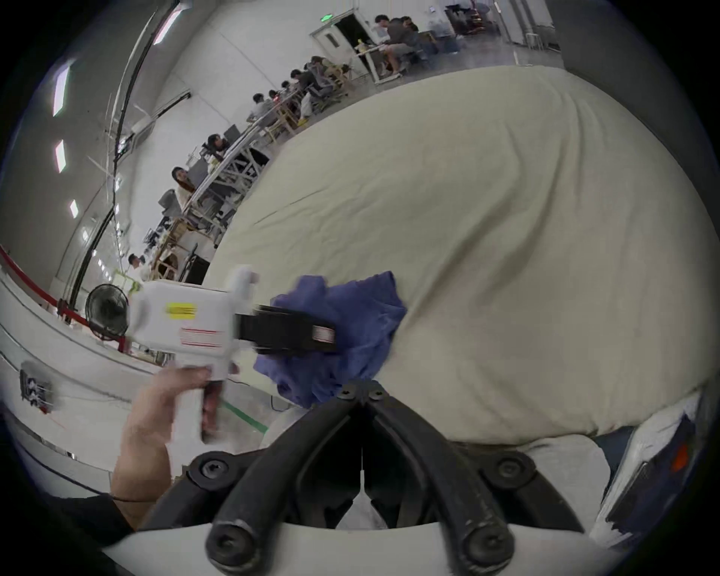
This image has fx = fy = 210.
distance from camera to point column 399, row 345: 289 millimeters
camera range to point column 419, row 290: 308 millimeters
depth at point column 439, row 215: 347 millimeters
